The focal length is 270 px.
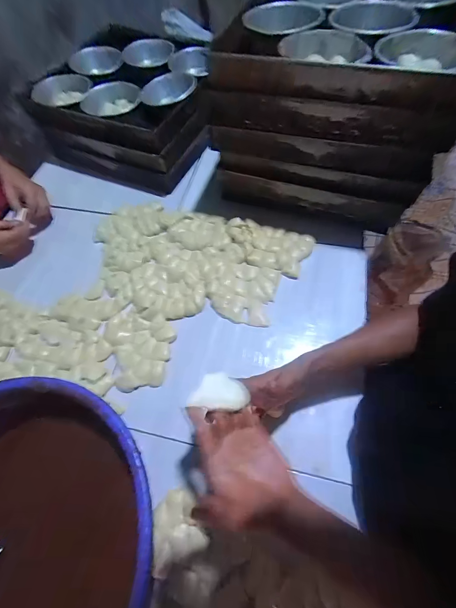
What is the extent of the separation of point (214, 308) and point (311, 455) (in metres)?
0.337

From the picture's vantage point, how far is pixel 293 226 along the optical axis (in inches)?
28.13

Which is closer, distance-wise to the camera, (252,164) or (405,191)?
(405,191)

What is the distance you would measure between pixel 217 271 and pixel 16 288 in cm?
54.3

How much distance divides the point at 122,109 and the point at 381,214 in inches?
30.73

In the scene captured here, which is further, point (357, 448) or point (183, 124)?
point (183, 124)

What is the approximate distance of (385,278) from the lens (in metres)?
1.158

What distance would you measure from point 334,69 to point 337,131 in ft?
0.316

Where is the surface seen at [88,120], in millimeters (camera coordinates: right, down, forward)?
(-360, -477, 714)

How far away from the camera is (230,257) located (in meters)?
0.648

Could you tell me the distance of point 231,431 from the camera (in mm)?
320

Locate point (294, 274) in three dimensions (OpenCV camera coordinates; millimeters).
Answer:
(157, -70, 620)

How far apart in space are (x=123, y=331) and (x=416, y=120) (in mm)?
663

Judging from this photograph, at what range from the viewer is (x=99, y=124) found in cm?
71.6

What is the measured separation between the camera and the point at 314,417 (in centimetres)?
47.9

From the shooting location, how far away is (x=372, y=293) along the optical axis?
1184 millimetres

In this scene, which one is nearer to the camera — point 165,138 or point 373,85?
point 373,85

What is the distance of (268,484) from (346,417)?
25.8 cm

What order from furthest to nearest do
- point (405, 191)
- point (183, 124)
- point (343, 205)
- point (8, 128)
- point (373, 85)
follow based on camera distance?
1. point (8, 128)
2. point (183, 124)
3. point (343, 205)
4. point (405, 191)
5. point (373, 85)

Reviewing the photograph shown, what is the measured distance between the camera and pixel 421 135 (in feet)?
1.433

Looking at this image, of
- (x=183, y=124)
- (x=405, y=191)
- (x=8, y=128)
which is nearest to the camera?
(x=405, y=191)

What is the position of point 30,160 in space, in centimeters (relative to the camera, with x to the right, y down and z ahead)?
(-91.8, -66.7, 130.0)

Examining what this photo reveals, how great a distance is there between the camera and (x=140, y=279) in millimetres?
653
